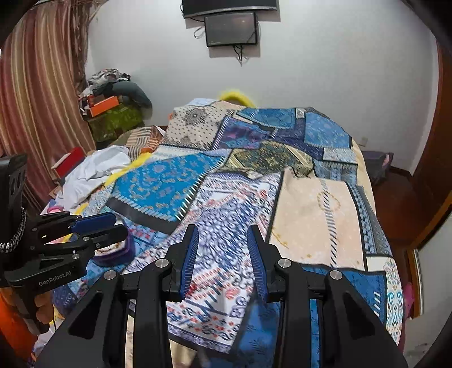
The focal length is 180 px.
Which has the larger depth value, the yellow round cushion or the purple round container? the yellow round cushion
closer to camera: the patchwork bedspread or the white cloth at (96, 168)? the patchwork bedspread
